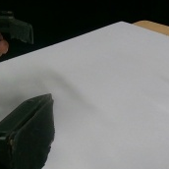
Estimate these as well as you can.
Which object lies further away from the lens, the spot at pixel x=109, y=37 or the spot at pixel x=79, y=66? the spot at pixel x=109, y=37
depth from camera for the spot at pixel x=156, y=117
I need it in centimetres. 30.9 cm
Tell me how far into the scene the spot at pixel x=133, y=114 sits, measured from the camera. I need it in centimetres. 32.5 cm
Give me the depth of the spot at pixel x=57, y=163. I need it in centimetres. 27.8 cm
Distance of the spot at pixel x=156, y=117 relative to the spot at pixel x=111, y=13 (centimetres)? 120.8 cm
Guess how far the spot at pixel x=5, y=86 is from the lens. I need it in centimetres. 47.4 cm
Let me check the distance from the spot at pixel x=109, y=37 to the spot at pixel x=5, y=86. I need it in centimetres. 30.2 cm
